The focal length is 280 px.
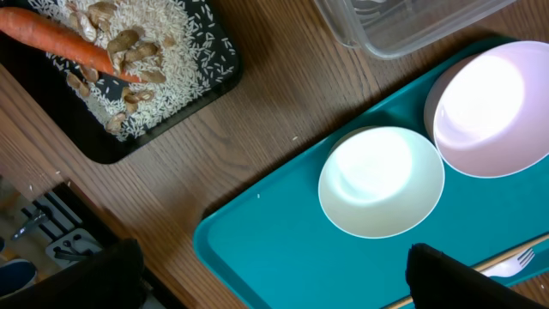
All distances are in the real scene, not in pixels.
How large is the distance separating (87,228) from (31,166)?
0.322ft

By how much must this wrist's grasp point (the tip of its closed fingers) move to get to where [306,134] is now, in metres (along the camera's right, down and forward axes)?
(0.034, -0.056, 0.206)

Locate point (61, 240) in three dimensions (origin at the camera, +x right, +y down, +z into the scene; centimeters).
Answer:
(-25.8, 10.3, 33.2)

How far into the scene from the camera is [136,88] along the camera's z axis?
282 millimetres

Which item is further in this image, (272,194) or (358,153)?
(272,194)

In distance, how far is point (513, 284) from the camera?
353 mm

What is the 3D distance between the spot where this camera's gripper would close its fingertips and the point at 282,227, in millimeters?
254

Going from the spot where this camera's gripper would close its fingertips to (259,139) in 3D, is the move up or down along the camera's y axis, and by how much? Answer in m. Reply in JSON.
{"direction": "up", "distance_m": 0.051}

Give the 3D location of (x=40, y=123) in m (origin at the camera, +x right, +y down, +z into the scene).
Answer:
(-0.260, -0.036, 0.305)

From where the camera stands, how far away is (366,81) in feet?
0.915

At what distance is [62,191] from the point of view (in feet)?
1.071

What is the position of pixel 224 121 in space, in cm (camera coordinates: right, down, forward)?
(-5.5, -3.6, 29.8)

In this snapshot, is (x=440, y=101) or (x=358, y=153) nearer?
(x=440, y=101)

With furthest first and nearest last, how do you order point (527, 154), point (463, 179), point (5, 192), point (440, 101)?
1. point (5, 192)
2. point (463, 179)
3. point (527, 154)
4. point (440, 101)

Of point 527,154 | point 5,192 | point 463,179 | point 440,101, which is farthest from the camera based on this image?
point 5,192

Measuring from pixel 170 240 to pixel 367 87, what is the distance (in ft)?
0.988

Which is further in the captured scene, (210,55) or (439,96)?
(210,55)

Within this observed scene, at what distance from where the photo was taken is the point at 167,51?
0.265 m

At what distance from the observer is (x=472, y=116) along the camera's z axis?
11.04 inches

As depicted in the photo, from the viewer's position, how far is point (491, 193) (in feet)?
1.044

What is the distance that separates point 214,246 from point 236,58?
23.1cm

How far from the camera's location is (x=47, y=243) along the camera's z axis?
0.335m

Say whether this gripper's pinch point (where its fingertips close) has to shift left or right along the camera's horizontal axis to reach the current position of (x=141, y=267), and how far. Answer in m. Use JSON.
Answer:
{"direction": "left", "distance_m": 0.046}

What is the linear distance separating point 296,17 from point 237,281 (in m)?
0.327

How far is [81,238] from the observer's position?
330mm

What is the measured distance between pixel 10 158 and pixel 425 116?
1.512 feet

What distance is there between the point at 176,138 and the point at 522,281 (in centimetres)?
46.1
